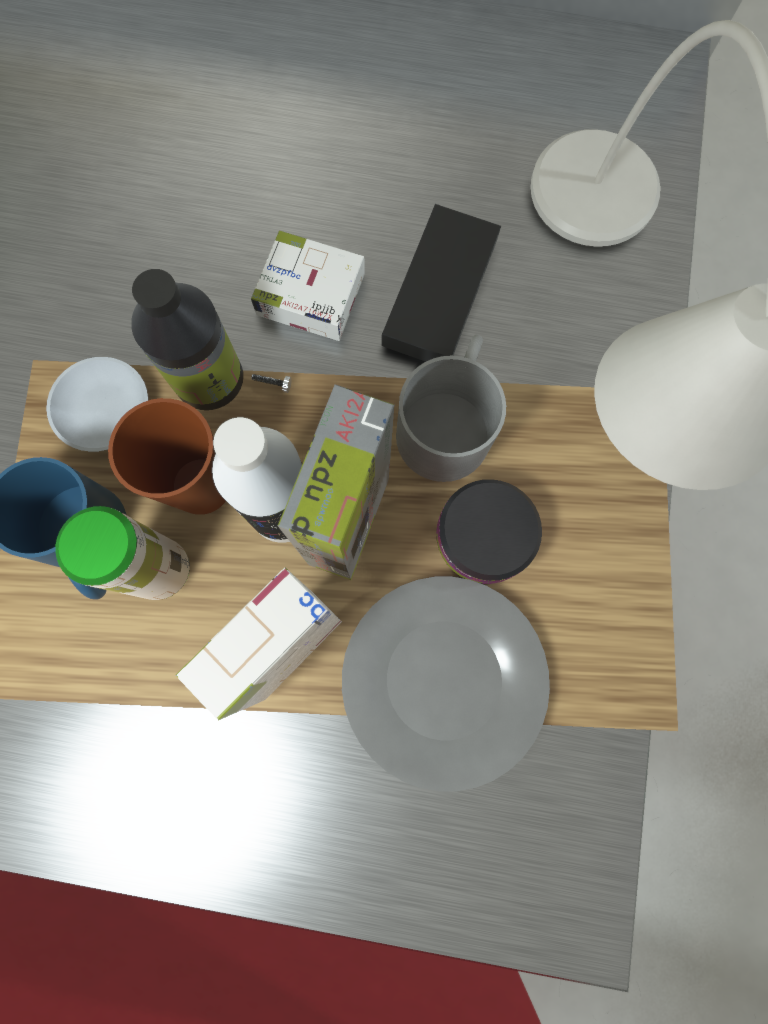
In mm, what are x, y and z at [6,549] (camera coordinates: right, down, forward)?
(-277, 28, 477)

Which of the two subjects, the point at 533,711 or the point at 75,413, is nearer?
the point at 533,711

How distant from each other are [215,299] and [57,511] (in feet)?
0.785

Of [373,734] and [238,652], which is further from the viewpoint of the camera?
[373,734]

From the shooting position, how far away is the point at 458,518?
0.533 meters

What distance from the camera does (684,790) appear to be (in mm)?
1260

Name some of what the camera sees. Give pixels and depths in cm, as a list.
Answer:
- can (120, 555): 42.4 cm
- plate (445, 684): 53.6 cm

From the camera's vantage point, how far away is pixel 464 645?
54.2 centimetres

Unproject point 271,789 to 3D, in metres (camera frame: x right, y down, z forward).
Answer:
(-0.090, 0.222, 0.521)

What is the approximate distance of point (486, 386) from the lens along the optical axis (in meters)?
0.535

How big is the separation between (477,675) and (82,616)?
33.5 cm

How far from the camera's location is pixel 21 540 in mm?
521

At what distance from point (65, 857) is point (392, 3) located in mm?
863

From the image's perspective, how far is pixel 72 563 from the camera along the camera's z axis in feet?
1.387

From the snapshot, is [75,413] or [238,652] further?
[75,413]

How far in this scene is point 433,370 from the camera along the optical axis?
0.535 m

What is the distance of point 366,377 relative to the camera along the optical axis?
595mm

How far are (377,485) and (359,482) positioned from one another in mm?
95
